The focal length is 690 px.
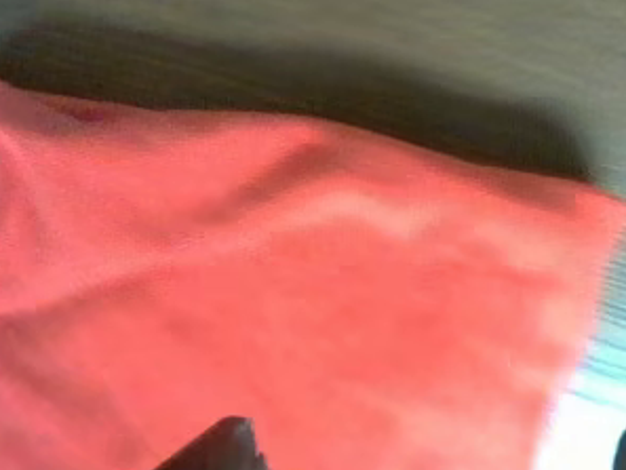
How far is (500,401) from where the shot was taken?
21.2cm

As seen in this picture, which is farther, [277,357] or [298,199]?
[277,357]

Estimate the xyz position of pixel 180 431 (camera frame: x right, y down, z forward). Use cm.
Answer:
(-3.9, 6.0, 22.3)

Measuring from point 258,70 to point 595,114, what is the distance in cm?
10.3

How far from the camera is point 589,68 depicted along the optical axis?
195mm

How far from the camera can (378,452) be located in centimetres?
21.8

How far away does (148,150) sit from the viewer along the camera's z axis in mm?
195

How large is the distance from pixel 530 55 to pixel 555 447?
0.434 ft

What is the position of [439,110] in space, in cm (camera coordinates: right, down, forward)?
(3.8, -3.8, 20.3)

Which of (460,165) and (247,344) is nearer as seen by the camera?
(460,165)

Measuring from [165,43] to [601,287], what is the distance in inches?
6.06

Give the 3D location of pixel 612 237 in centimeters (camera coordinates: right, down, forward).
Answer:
(9.1, 0.1, 19.6)

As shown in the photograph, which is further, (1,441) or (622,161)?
(1,441)

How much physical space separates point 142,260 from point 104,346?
3.2 centimetres

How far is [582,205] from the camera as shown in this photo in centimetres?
18.9

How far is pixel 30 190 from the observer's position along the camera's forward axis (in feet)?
0.660

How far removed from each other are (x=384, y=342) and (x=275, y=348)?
3.3cm

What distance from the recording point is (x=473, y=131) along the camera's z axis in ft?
0.667

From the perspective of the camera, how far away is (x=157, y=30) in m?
0.205

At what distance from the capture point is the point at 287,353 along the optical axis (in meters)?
0.215

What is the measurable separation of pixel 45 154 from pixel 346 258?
86mm
